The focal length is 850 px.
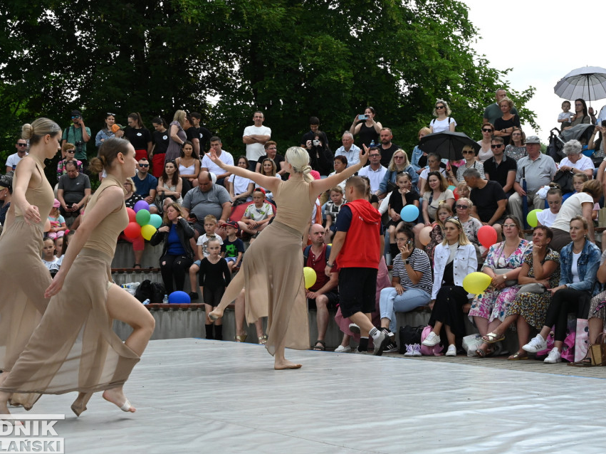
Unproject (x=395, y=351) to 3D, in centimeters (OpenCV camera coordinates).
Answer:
(123, 166, 1140)

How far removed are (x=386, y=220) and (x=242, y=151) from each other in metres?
11.4

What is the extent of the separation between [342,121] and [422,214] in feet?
35.5

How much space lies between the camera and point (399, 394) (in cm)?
636

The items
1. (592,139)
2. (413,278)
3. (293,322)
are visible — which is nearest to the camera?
(293,322)

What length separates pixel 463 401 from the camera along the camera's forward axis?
602 centimetres

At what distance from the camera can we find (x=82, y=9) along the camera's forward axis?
79.2ft

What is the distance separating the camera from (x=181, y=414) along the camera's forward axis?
17.9ft

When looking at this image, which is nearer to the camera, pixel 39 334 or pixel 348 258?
pixel 39 334

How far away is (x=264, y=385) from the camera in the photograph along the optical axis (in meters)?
6.89

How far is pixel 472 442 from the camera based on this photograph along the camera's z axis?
14.9 feet

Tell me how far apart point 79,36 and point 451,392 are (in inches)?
825

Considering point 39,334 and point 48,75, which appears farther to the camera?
point 48,75

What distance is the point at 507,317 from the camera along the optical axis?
407 inches

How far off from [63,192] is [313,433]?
11994 mm

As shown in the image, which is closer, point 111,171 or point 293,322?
point 111,171

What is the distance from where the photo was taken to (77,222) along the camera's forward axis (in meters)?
14.8

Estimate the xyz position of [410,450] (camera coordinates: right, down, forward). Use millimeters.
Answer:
(550, 1142, 4378)

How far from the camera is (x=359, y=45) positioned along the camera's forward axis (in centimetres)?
2542

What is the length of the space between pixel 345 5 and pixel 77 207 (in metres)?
13.2

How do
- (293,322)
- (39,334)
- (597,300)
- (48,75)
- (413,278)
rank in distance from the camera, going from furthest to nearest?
(48,75), (413,278), (597,300), (293,322), (39,334)

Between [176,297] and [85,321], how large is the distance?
26.9 ft

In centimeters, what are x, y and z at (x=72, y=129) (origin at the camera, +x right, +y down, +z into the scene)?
(-501, -211, 1836)
